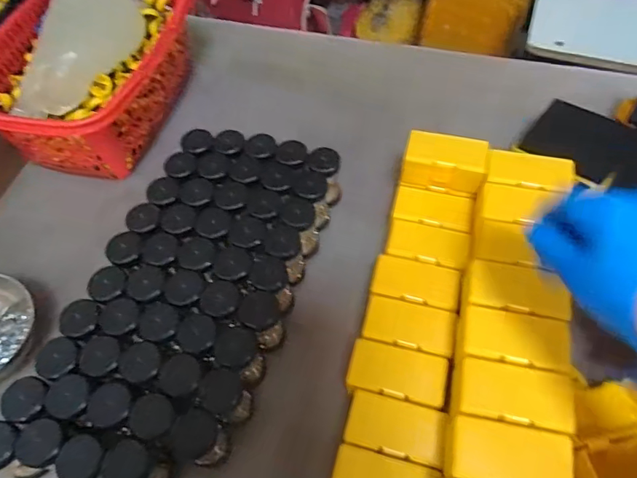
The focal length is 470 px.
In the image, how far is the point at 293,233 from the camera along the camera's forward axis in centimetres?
45.4

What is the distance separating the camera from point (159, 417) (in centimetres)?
36.7

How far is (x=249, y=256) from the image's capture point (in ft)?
1.448

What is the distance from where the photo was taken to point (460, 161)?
0.465 metres

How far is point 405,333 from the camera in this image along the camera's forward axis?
1.371ft

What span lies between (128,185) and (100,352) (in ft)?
0.790

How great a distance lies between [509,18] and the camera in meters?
1.171

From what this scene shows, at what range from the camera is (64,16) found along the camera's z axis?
529 mm

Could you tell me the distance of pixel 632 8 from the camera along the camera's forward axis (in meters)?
0.946

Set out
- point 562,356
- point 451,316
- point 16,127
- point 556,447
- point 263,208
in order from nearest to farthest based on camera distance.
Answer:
point 556,447 < point 562,356 < point 451,316 < point 263,208 < point 16,127

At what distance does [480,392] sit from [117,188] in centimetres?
45.6

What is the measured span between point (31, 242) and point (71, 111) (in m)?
0.152

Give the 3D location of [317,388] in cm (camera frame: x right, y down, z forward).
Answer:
(0.0, 13.4, 42.4)

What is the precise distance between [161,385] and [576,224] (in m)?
0.320

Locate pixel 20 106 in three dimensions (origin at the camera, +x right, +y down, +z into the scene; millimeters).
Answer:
(-312, -139, 503)

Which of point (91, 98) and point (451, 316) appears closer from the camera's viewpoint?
point (451, 316)

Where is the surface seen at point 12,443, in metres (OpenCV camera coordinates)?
(-0.228, 0.152, 0.357)

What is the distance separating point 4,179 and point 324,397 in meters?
0.486

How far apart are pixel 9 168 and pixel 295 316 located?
1.390 feet

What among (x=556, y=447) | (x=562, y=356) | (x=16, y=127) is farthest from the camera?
(x=16, y=127)

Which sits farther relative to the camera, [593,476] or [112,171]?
[112,171]

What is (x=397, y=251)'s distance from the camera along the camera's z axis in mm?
460

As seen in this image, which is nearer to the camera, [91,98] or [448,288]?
[448,288]
